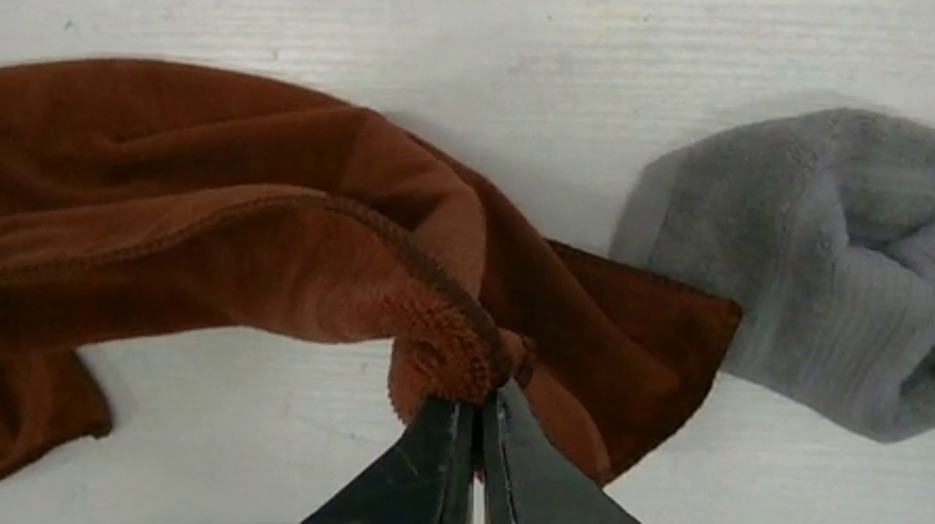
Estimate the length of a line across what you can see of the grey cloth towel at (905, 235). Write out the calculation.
Real span: about 10.7 cm
Endpoints: (864, 434), (928, 129)
Span in pixels = sqrt((928 - 864)^2 + (434 - 129)^2) = 312 px
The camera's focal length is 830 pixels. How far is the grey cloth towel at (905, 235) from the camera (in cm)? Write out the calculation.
Distance = focal length * real span / span in pixels = 830 * 10.7 / 312 = 28.5 cm
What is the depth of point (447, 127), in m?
0.326
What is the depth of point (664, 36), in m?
0.303
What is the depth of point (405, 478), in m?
0.093
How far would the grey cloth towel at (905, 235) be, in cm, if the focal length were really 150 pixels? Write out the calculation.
Distance = focal length * real span / span in pixels = 150 * 10.7 / 312 = 5.1 cm
